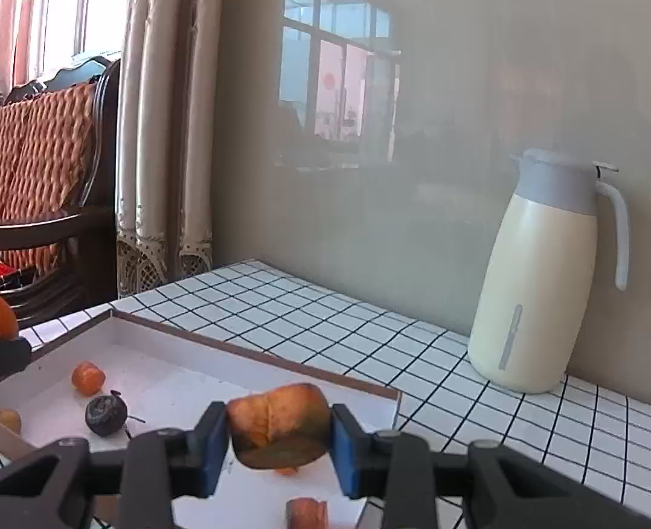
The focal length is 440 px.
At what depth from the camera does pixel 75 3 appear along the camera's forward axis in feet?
4.028

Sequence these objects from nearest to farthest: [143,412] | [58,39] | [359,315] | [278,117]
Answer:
[143,412]
[359,315]
[278,117]
[58,39]

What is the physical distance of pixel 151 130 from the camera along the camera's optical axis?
0.726m

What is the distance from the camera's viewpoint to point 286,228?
782 mm

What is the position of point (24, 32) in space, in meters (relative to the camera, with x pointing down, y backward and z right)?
(-1.090, -1.486, -1.300)

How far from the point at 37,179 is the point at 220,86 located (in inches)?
22.17

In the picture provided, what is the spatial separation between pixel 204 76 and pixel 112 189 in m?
0.319

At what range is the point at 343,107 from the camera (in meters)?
0.675

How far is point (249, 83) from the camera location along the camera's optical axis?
2.513ft

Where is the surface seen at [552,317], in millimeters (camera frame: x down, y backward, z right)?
(53, -448, 251)

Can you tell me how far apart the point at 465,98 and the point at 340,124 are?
0.204 metres

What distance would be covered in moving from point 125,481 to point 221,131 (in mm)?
829

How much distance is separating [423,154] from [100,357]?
496 millimetres

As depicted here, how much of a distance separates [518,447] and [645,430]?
20.0 centimetres

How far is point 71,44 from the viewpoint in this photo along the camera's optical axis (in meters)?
1.282

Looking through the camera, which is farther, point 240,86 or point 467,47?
point 240,86

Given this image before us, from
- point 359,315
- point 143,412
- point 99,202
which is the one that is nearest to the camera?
point 143,412

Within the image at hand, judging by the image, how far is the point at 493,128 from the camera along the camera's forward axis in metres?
0.554

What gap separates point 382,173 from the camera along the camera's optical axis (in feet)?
2.169

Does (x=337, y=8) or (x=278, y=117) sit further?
(x=278, y=117)

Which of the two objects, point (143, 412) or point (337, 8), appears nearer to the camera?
point (143, 412)

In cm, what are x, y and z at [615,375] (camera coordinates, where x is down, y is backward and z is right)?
(13.8, -50.4, 39.7)

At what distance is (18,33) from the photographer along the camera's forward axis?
4.768 ft
